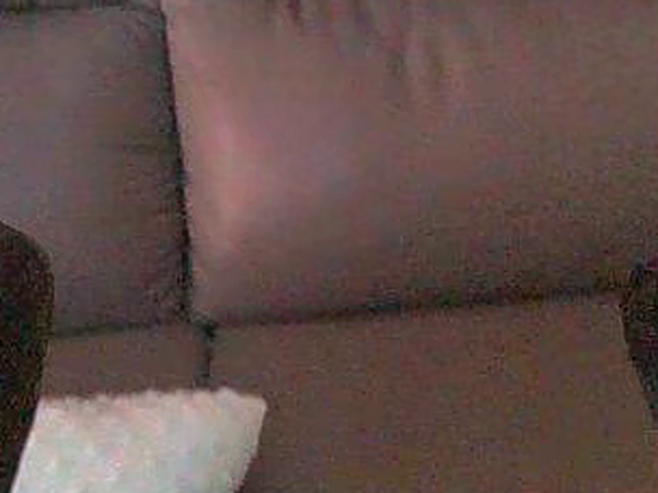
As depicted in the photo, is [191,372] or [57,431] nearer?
[57,431]

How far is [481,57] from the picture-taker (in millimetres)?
656

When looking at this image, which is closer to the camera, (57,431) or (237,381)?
(57,431)

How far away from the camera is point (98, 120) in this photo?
658 mm

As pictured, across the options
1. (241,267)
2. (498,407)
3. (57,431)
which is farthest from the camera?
(241,267)

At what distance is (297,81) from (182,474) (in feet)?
1.114

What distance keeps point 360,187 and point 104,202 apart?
0.644ft

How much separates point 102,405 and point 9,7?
1.153 ft

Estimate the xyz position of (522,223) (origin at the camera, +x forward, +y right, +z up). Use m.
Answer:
(0.670, 0.144, 0.017)

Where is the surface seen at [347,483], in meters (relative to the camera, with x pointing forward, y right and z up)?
(0.532, 0.010, -0.143)

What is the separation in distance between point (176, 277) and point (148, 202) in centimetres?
6.5

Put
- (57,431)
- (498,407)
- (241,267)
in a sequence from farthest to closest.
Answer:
1. (241,267)
2. (498,407)
3. (57,431)

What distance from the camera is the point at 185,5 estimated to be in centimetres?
66.2

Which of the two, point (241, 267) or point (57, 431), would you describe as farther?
point (241, 267)

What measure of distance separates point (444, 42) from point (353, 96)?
0.079 metres

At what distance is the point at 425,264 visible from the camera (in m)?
0.675

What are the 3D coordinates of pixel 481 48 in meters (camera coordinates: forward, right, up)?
(0.657, 0.112, 0.146)

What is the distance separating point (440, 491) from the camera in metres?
0.526

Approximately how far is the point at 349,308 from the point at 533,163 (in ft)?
0.578

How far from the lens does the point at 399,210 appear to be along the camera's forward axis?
0.661 m

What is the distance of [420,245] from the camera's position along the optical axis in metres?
0.669

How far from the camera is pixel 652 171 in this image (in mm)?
674

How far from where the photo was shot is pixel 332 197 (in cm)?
65.9
